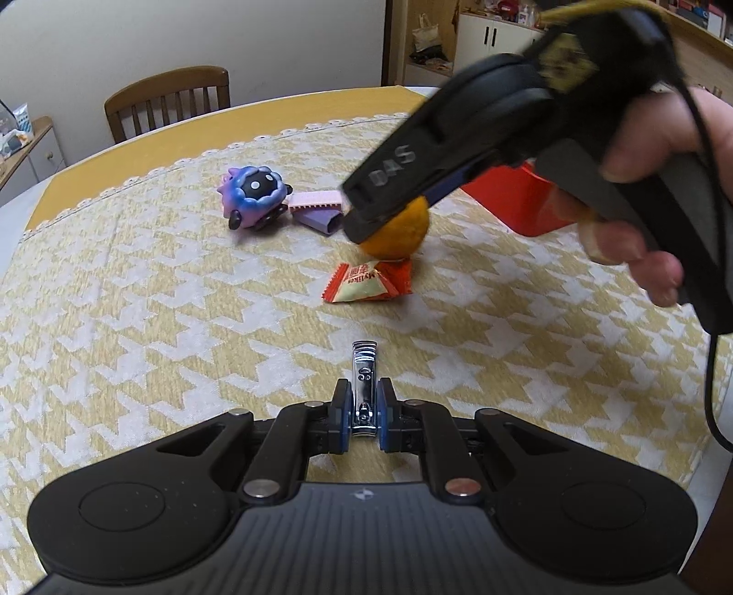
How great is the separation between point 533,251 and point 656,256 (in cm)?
17.0

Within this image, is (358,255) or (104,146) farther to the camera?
(104,146)

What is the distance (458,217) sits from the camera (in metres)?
0.281

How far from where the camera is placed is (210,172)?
0.323m

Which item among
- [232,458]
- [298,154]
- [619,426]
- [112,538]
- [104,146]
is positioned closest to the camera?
[112,538]

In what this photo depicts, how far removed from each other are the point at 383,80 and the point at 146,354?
3.315 meters

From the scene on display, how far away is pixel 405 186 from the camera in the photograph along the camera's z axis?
10.3cm

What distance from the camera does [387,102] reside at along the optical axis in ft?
1.611

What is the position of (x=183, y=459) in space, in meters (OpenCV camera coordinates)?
(-0.040, 0.034, 0.063)

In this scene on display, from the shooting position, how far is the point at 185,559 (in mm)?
38

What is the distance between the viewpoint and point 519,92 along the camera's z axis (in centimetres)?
7.2

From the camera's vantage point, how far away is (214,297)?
21.2 centimetres

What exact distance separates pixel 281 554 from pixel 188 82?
3.750 feet

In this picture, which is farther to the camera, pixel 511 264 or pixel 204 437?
pixel 511 264

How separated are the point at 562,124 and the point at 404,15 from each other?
10.547 ft

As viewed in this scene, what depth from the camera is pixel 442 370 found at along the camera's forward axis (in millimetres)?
184

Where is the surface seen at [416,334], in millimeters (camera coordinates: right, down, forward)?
(31, 17, 199)
